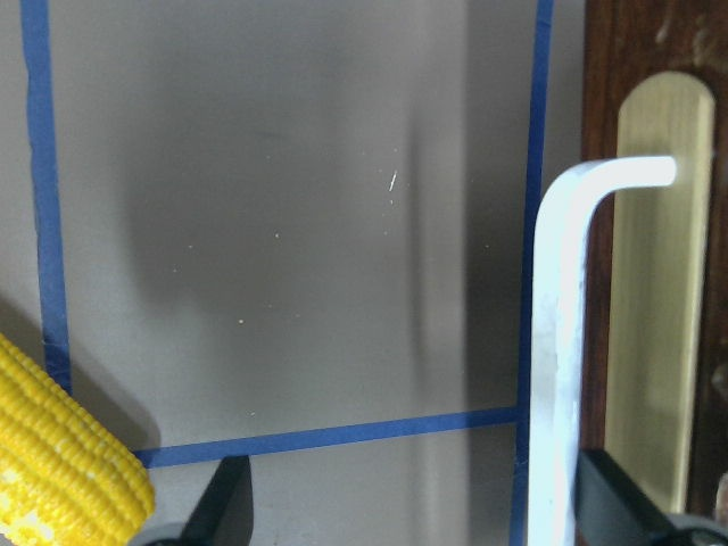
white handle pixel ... 563,342
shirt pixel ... not in view
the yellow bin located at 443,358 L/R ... yellow bin not visible
